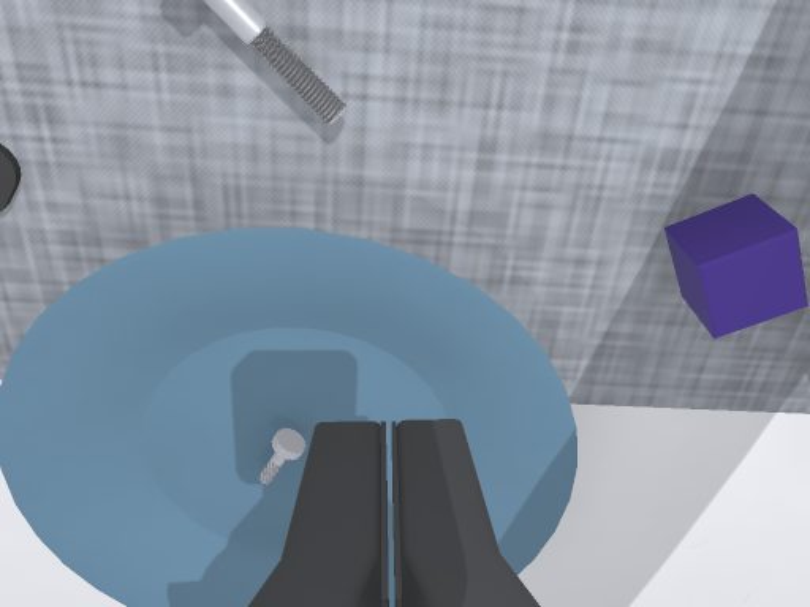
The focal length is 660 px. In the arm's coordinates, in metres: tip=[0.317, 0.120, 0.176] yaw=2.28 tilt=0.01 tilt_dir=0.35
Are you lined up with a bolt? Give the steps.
Bolt: at (279, 56)
Going straight down, the gripper lands at: (385, 163)
Error right in the picture ≈ -0.027 m
Error up in the picture ≈ 0.033 m
Picture right, in the arm's axes = (cos(yaw), sin(yaw)) = (cos(2.28), sin(2.28)) = (-0.651, 0.759)
Picture up, in the arm's axes = (-sin(yaw), cos(yaw)) = (-0.759, -0.651)
Move = error right * picture right + error up * picture up = -0.027 * (-0.651, 0.759) + 0.033 * (-0.759, -0.651) = (-0.007, -0.042) m
Goal = tip + move = (0.317, 0.120) + (-0.007, -0.042) = (0.310, 0.078) m
Distance to move = sqrt((-0.007)^2 + (-0.042)^2) = 0.043 m
Lined up (within 0.02 m)? 0.043 >= 0.02, so no
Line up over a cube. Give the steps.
Cube: at (738, 264)
Going straight down, the gripper lands at: (385, 163)
Error right in the picture ≈ 0.100 m
Error up in the picture ≈ -0.021 m
Picture right, in the arm's axes = (cos(yaw), sin(yaw)) = (cos(2.28), sin(2.28)) = (-0.651, 0.759)
Picture up, in the arm's axes = (-sin(yaw), cos(yaw)) = (-0.759, -0.651)
Move = error right * picture right + error up * picture up = 0.100 * (-0.651, 0.759) + (-0.021) * (-0.759, -0.651) = (-0.049, 0.090) m
Goal = tip + move = (0.317, 0.120) + (-0.049, 0.090) = (0.268, 0.210) m
Distance to move = sqrt((-0.049)^2 + 0.090^2) = 0.102 m
Already lined up (within 0.02 m)? 0.102 >= 0.02, so no
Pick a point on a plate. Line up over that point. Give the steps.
Plate: at (244, 359)
Going straight down, the gripper lands at: (385, 163)
Error right in the picture ≈ -0.050 m
Error up in the picture ≈ -0.069 m
Picture right, in the arm's axes = (cos(yaw), sin(yaw)) = (cos(2.28), sin(2.28)) = (-0.651, 0.759)
Picture up, in the arm's axes = (-sin(yaw), cos(yaw)) = (-0.759, -0.651)
Move = error right * picture right + error up * picture up = -0.050 * (-0.651, 0.759) + (-0.069) * (-0.759, -0.651) = (0.085, 0.007) m
Goal = tip + move = (0.317, 0.120) + (0.085, 0.007) = (0.402, 0.127) m
Distance to move = sqrt(0.085^2 + 0.007^2) = 0.085 m
Already lined up (within 0.02 m)? 0.085 >= 0.02, so no
